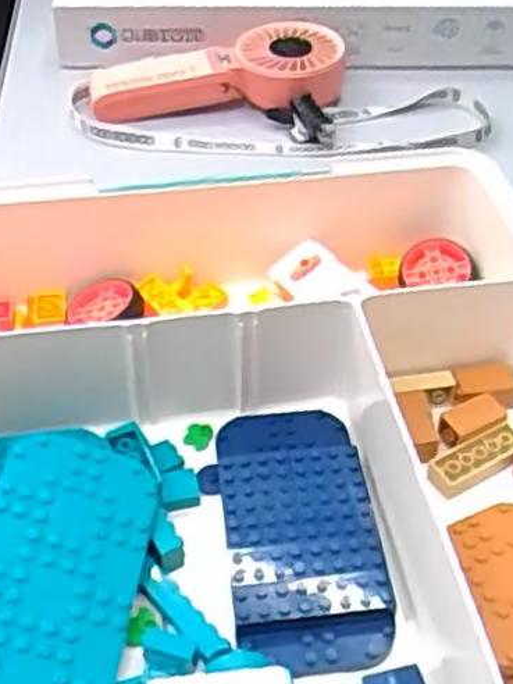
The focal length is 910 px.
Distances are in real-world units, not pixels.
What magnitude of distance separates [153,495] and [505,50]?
0.488 metres

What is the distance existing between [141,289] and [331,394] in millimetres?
120

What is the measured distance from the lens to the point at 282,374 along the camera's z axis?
1.455ft

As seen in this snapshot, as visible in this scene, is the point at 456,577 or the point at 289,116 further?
the point at 289,116

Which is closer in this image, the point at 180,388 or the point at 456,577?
the point at 456,577

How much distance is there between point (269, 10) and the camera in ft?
2.215

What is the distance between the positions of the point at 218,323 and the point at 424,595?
0.465ft

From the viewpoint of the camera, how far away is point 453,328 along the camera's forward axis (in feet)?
1.445

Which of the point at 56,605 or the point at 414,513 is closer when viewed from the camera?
the point at 56,605

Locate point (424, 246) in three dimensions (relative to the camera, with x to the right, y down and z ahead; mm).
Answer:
(92, -52, 496)

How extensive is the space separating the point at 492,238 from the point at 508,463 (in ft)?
0.471

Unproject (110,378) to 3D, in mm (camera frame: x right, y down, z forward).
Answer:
(-66, 16, 422)

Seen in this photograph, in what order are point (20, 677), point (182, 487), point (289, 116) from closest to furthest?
point (20, 677) → point (182, 487) → point (289, 116)

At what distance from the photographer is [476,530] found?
1.273ft

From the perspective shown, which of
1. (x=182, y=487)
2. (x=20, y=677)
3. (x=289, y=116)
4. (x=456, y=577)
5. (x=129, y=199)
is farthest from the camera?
(x=289, y=116)

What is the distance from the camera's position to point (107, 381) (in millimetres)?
423

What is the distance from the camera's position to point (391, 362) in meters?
0.447

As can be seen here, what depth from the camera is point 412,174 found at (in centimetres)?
48.7

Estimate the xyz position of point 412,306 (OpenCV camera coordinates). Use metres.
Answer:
(0.073, -0.017, 0.427)

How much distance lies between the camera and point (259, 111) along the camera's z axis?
64.6cm

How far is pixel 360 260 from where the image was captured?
0.516m

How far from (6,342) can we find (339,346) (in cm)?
15.0

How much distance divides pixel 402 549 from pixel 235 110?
1.215 ft
